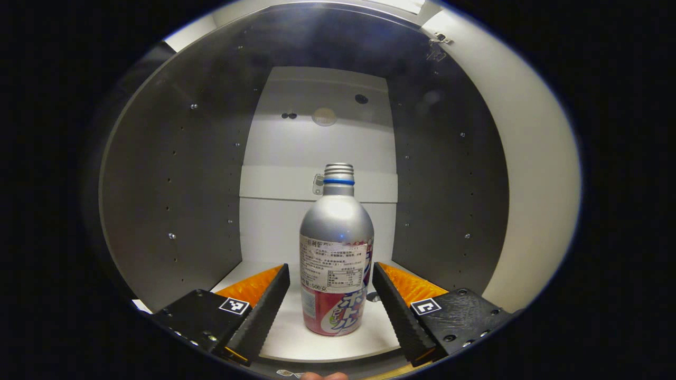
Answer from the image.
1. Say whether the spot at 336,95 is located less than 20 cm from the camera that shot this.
nope
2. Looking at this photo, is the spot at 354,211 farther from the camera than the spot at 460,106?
nope
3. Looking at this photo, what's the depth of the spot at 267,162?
around 32 cm
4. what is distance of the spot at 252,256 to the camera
around 30 cm
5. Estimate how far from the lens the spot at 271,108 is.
around 33 cm
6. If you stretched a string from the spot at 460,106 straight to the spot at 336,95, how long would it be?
around 30 cm
